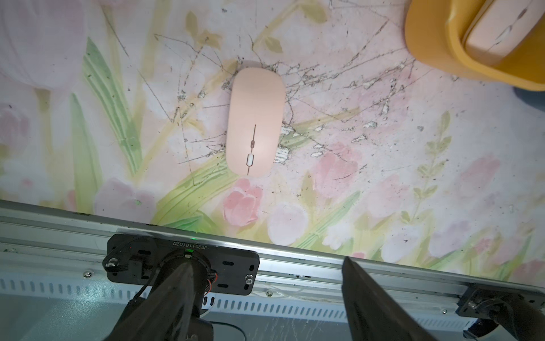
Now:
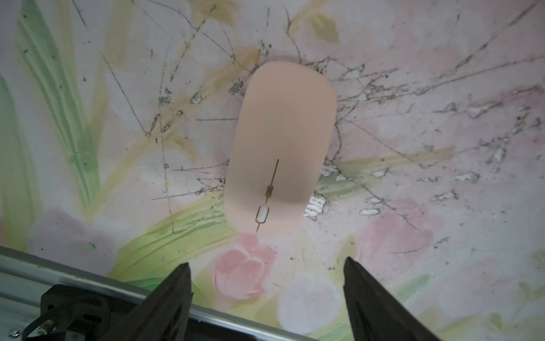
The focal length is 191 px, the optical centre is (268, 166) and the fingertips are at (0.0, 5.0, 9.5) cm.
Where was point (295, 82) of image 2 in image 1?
[260, 79]
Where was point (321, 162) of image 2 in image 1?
[280, 123]
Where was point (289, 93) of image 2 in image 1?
[257, 86]
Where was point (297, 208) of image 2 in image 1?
[271, 154]
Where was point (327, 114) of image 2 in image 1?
[280, 95]
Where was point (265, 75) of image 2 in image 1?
[242, 77]
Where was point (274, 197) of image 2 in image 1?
[255, 148]
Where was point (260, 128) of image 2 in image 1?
[243, 108]
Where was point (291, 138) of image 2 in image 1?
[261, 111]
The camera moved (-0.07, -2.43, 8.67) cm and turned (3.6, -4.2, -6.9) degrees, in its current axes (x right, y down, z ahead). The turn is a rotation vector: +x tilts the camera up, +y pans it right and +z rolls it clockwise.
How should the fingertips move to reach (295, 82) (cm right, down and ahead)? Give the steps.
In image 1: (260, 79)
Lens distortion: small, but non-square pixels can throw off triangulation
Estimated depth ≈ 10.8 cm
Right of the camera ≈ 1.5 cm
Down from the camera ≈ -4.5 cm
Offset = (right, down, depth) - fingertips = (1.5, -4.5, 10.8) - (0.0, 5.0, 9.5) = (1.5, -9.5, 1.3) cm
Between the fingers? no
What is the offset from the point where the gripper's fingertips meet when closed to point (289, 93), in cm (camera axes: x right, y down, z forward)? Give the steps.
In image 1: (257, 86)
Lens distortion: small
Without the rotation = (257, 86) rotated by (-3.6, 4.2, 6.9) degrees = (280, 100)
Shift in x = 280 - 289 = -9 px, too small to triangulate
Estimated depth ≈ 10.8 cm
Right of the camera ≈ 1.2 cm
Down from the camera ≈ -3.8 cm
Offset = (right, down, depth) - fingertips = (1.2, -3.8, 10.8) - (0.0, 5.0, 9.5) = (1.2, -8.8, 1.3) cm
Between the fingers? no
